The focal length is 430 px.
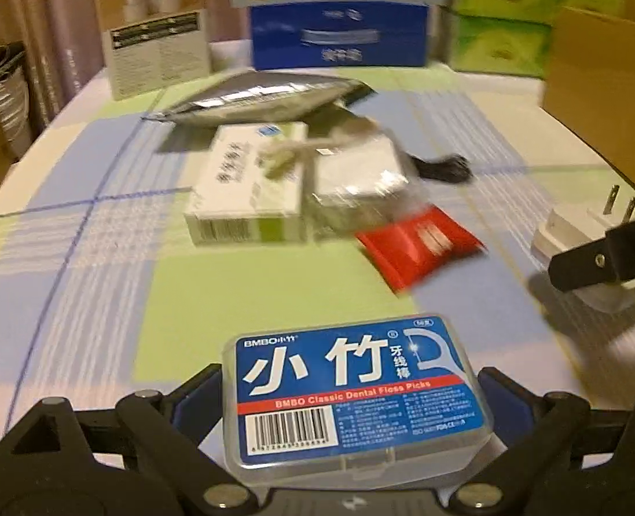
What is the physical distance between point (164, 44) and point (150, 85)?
2.14 inches

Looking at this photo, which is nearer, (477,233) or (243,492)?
(243,492)

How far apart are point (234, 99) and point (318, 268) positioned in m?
0.177

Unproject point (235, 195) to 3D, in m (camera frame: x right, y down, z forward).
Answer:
(-0.052, -0.039, 0.268)

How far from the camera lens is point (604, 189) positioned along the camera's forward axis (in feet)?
1.027

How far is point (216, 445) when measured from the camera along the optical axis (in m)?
0.162

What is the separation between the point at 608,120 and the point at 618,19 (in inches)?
6.78

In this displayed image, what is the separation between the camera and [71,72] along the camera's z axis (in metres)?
1.282

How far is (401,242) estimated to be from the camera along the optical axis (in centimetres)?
24.1

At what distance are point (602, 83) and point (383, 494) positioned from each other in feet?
1.391

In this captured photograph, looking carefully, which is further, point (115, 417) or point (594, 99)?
point (594, 99)

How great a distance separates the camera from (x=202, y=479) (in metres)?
0.065

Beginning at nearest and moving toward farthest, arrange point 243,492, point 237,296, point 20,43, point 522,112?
1. point 243,492
2. point 237,296
3. point 522,112
4. point 20,43

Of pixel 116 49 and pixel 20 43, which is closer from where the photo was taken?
pixel 116 49

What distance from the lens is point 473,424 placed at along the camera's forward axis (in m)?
0.113

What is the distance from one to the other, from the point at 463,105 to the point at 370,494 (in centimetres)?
45.0

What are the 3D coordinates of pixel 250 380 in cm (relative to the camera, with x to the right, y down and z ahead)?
(-2.1, 3.8, 12.9)

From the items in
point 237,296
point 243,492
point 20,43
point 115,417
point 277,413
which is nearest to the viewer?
point 243,492

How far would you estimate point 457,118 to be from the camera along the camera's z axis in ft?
1.327

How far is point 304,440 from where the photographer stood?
0.114 meters

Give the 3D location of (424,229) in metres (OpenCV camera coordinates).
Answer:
(0.061, -0.017, 0.243)

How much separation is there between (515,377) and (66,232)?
0.312m

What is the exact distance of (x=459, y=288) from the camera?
0.764 ft
